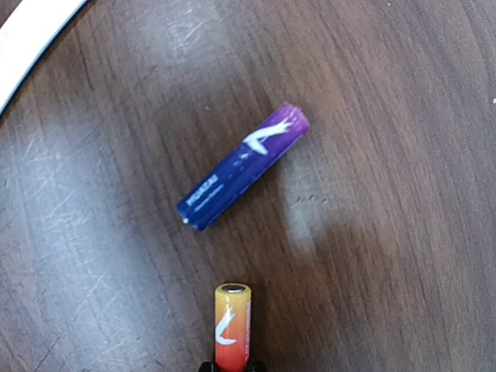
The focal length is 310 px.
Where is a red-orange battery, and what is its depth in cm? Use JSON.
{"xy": [233, 296], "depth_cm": 8.4}
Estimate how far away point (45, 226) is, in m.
0.096
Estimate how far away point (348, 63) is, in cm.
8.7
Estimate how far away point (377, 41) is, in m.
0.085
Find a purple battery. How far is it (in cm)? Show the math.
Position in the image: (284, 128)
Edge pixels: (185, 223), (300, 110)
Span in the image = √((300 - 185)² + (223 - 110)²) = 161 px
Real span ≈ 4.3 cm
Distance = focal length × real span / span in the image = 310 × 4.3 / 161 = 8.3 cm
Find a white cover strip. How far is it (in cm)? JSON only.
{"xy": [45, 11], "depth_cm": 8.9}
